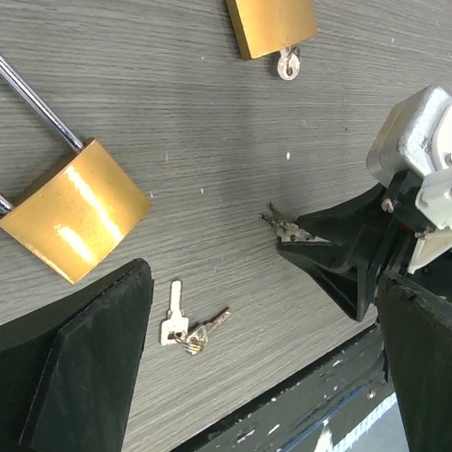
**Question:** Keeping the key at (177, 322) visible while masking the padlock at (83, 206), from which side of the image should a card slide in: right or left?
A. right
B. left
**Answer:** B

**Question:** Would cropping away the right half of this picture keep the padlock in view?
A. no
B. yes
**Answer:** B

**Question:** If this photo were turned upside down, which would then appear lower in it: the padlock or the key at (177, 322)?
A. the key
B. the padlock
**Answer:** B

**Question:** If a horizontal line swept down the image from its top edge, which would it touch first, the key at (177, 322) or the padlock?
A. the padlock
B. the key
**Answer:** A

